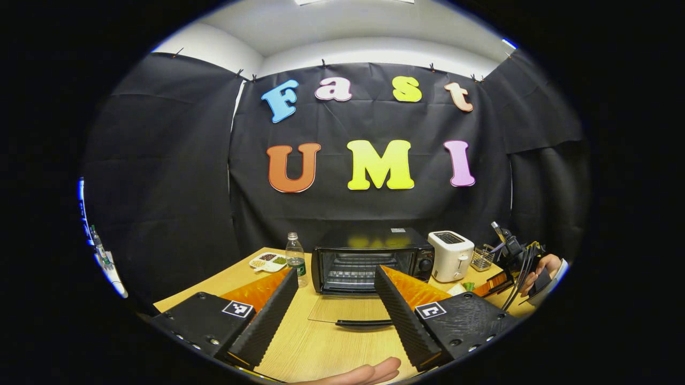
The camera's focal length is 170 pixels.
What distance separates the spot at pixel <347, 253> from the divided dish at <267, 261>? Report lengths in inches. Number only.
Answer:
16.0
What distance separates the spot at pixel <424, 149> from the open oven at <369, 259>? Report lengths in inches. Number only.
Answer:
26.2
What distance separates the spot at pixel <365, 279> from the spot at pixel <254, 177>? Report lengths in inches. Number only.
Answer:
31.1
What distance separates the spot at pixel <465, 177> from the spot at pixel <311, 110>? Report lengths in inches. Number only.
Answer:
37.2
